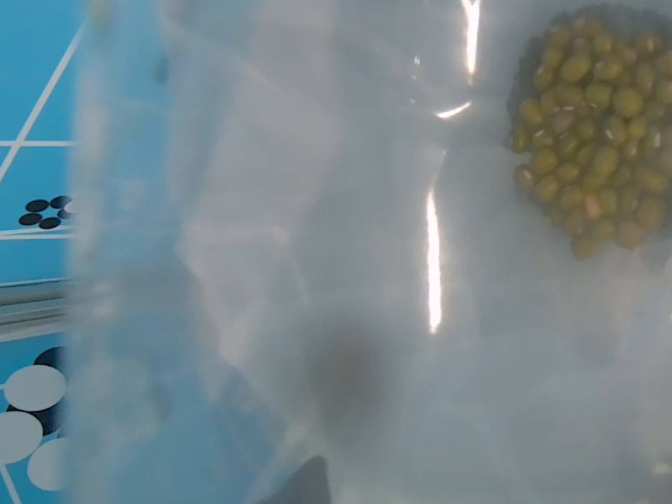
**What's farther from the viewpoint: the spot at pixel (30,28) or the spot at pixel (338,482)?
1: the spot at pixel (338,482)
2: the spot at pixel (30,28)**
2

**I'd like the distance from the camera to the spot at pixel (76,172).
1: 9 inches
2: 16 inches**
2

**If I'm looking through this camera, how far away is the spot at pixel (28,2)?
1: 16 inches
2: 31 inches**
1

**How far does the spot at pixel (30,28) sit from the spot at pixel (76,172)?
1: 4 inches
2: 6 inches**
1

